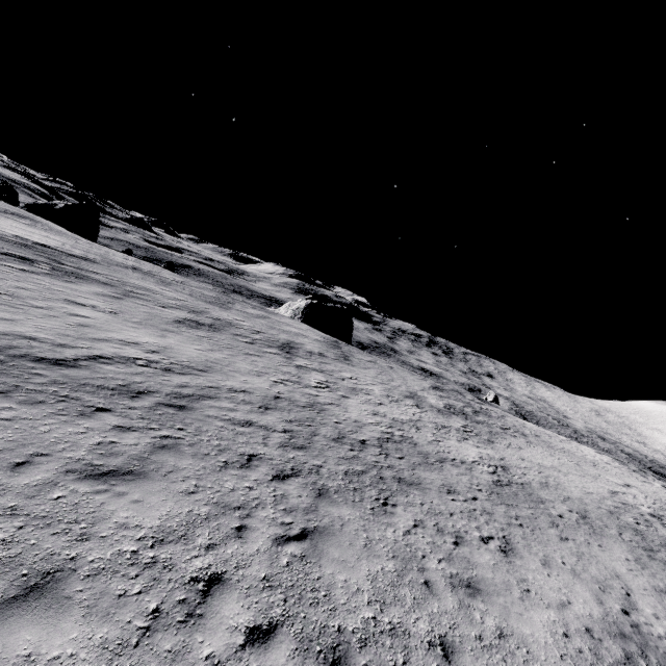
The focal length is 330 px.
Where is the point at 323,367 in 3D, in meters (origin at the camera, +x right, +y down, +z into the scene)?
(-0.78, 2.75, 26.23)

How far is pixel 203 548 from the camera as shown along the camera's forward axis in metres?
5.76

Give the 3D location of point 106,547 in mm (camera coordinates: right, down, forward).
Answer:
(-3470, 3295, 5105)

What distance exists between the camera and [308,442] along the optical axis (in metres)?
11.7

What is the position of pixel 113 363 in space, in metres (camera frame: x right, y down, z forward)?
(-7.82, 1.10, 11.89)

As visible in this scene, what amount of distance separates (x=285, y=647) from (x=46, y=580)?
10.9ft

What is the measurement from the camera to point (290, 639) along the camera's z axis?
4.83 meters

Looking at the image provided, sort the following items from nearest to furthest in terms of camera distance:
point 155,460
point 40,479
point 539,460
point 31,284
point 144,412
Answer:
point 40,479 → point 155,460 → point 144,412 → point 31,284 → point 539,460

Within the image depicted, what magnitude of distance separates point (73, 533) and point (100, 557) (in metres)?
0.63

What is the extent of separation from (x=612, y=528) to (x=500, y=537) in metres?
9.12

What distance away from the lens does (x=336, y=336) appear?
185 ft

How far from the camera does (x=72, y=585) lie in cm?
442

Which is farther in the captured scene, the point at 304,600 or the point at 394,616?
the point at 394,616

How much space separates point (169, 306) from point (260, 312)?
17806 mm

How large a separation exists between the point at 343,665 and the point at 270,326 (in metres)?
32.7

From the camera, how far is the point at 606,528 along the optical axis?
580 inches

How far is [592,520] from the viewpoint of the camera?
15.0 m

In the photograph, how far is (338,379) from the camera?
24.3 meters

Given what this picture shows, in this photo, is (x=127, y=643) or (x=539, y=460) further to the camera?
(x=539, y=460)

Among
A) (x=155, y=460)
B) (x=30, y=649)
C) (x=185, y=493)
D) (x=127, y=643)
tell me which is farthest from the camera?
(x=155, y=460)

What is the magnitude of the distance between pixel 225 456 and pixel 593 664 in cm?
900

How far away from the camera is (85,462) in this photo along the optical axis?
6684 mm

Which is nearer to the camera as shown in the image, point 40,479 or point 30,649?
point 30,649
